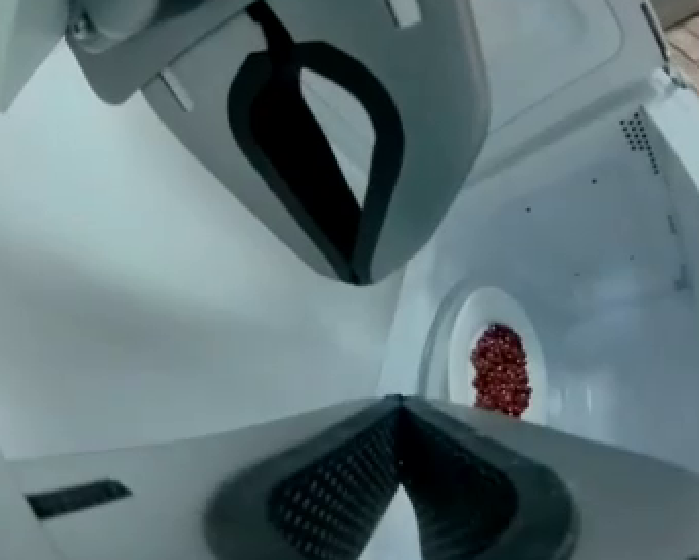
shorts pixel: Not in the image
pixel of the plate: column 460, row 334
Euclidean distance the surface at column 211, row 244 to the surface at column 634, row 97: 27.1 centimeters
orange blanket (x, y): Orange blanket not visible
